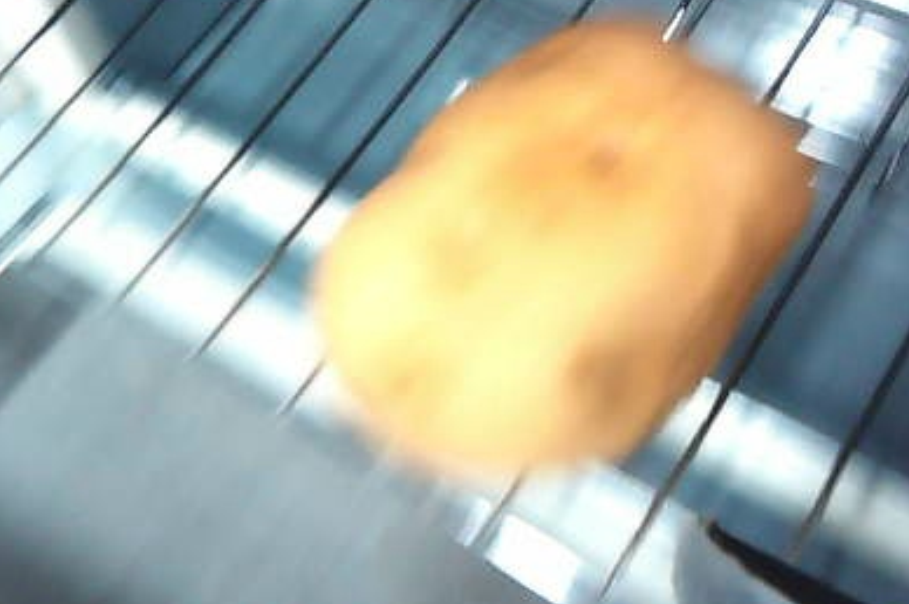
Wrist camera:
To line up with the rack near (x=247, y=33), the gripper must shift left.
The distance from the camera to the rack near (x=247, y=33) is 303 mm.
